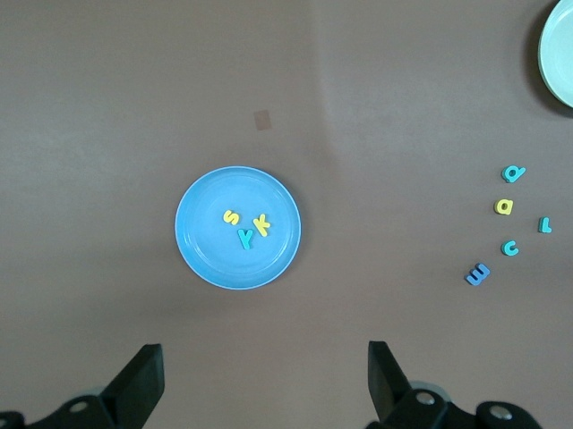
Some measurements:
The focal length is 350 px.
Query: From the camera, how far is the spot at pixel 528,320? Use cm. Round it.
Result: 60 centimeters or so.
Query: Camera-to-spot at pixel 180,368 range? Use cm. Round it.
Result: Its depth is about 60 centimeters.
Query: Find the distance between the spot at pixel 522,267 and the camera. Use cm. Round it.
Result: It's about 59 centimeters away.
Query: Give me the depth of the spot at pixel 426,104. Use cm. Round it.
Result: Depth: 55 centimeters.
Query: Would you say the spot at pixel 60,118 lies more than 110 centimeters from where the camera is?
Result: nope
